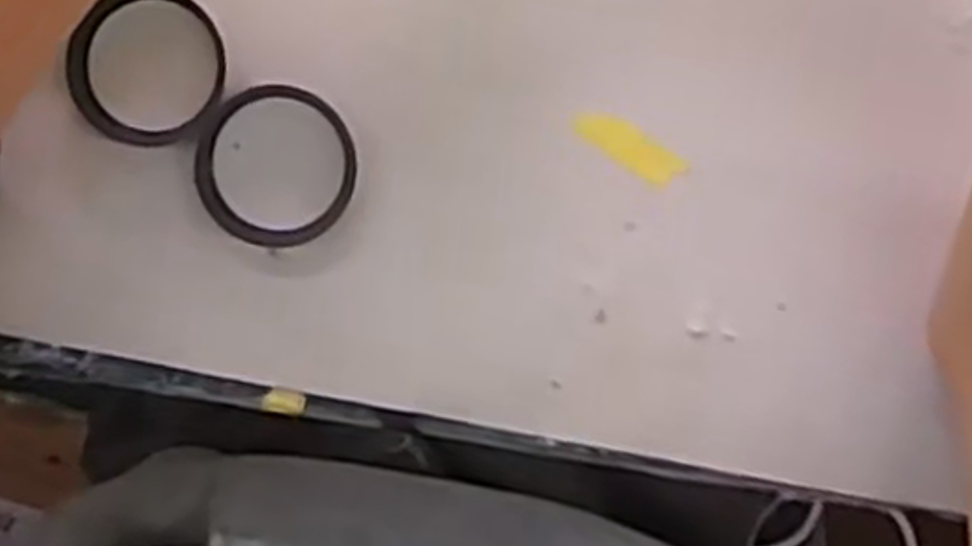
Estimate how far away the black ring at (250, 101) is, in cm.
34.9
